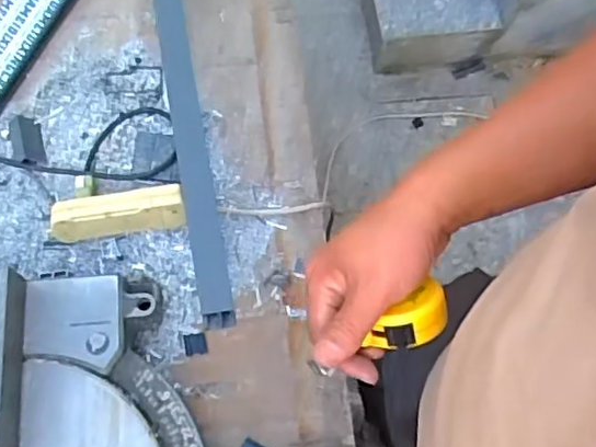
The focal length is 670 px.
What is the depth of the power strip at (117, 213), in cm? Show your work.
Endpoints: (49, 224), (184, 206)
Real span ≈ 17.0 cm
Span in pixels = sqrt((184 - 49)^2 + (224 - 206)^2) = 136 px
Distance = focal length * real span / span in pixels = 670 * 17.0 / 136 = 83.8 cm
